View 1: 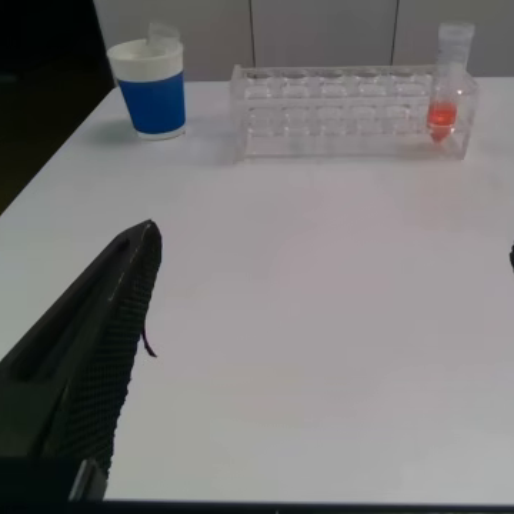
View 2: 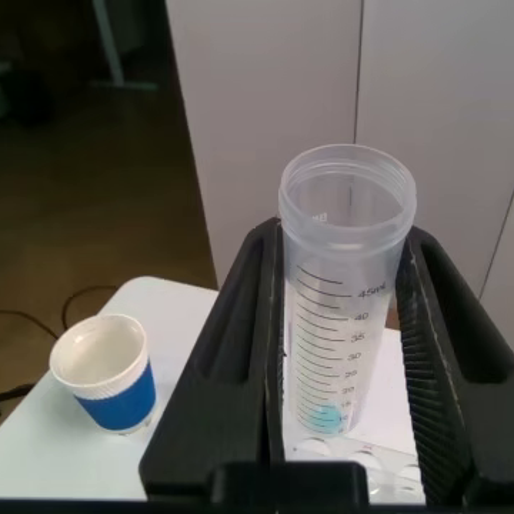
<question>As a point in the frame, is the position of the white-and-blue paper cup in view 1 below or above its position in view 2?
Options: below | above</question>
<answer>above</answer>
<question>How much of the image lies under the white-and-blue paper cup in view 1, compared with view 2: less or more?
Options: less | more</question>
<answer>more</answer>
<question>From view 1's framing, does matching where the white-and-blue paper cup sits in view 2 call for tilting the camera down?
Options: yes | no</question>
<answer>no</answer>
